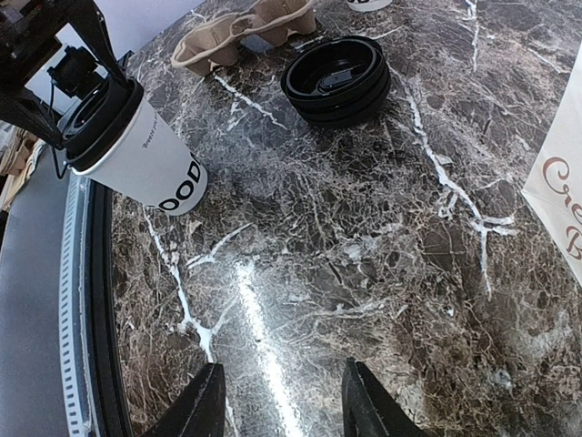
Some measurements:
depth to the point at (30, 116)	0.17 m
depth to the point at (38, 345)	0.33 m
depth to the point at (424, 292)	0.18 m
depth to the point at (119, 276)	0.30 m
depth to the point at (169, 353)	0.24 m
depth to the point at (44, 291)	0.37 m
